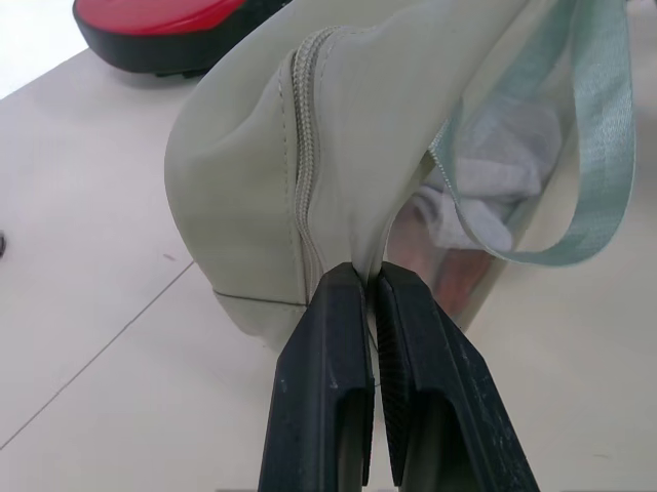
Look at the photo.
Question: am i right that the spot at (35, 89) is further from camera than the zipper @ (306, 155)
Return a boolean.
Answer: true

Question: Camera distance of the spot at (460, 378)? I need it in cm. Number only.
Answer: 6.2

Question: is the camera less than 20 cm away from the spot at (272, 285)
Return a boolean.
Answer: true

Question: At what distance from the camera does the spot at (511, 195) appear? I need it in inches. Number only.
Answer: 9.6

